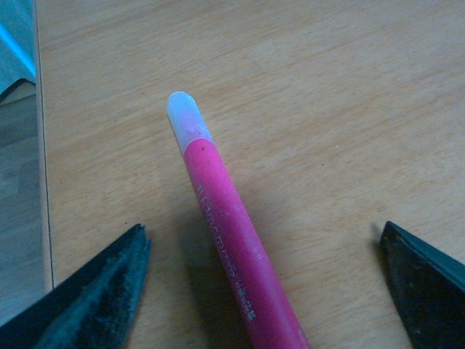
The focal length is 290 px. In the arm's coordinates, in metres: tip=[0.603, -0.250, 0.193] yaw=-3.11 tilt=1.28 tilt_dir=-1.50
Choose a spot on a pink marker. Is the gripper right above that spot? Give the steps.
Pink marker: at (226, 226)
Spot straight below the gripper: (257, 239)
Gap right in the image ≈ -0.010 m
Gap up in the image ≈ 0.003 m
Image right, in the arm's axes = (cos(yaw), sin(yaw)) = (cos(-3.11), sin(-3.11)) = (-1.000, -0.032)
Image up, in the arm's axes = (-sin(yaw), cos(yaw)) = (0.032, -1.000)
Move = gap right × image right + gap up × image up = -0.010 × (-1.000, -0.032) + 0.003 × (0.032, -1.000) = (0.010, -0.003) m
Goal = tip + move = (0.603, -0.250) + (0.010, -0.003) = (0.613, -0.253) m
Distance to move = √(0.010² + (-0.003)²) = 0.010 m
Lined up (within 0.02 m)? 0.010 < 0.02, so yes
